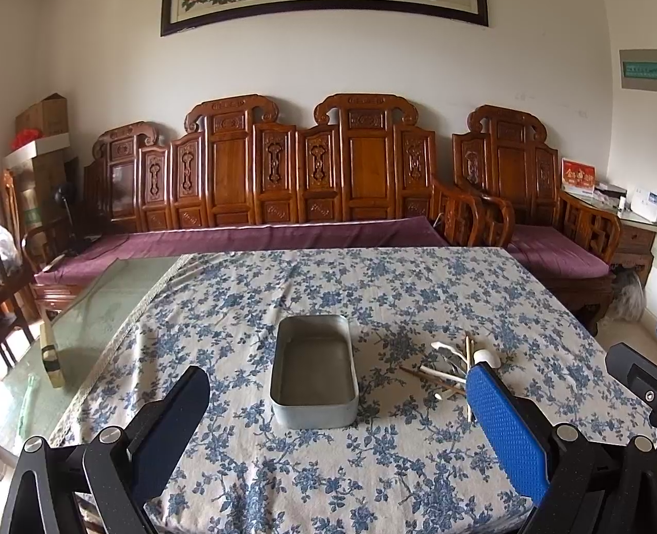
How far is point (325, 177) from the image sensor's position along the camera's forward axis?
1.542m

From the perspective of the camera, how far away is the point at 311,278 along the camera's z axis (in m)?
0.811

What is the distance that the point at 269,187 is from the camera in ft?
5.108

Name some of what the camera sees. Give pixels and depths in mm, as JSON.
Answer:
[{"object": "metal tin", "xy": [314, 376], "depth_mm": 503}, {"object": "blue-flowered cloth", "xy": [339, 469], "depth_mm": 346}]

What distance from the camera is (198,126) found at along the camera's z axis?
1488mm

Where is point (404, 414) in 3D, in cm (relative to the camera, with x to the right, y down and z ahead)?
(11.0, 21.7, 42.2)

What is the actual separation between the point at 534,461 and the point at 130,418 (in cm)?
53.5

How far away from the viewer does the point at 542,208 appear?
151.0 centimetres

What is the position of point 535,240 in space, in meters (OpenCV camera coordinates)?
(0.977, -0.134, 1.269)

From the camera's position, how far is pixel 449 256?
912 millimetres

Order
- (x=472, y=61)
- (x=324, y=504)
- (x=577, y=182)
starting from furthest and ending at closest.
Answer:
1. (x=577, y=182)
2. (x=472, y=61)
3. (x=324, y=504)

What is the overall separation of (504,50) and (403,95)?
0.712 m

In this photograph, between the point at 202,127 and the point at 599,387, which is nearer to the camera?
the point at 599,387

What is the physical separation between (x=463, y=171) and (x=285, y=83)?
103.3 cm

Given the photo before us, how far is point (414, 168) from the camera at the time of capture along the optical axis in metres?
1.518

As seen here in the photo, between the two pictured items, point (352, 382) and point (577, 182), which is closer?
point (352, 382)

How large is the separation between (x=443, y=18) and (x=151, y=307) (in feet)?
6.146

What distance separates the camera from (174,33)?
1279 mm
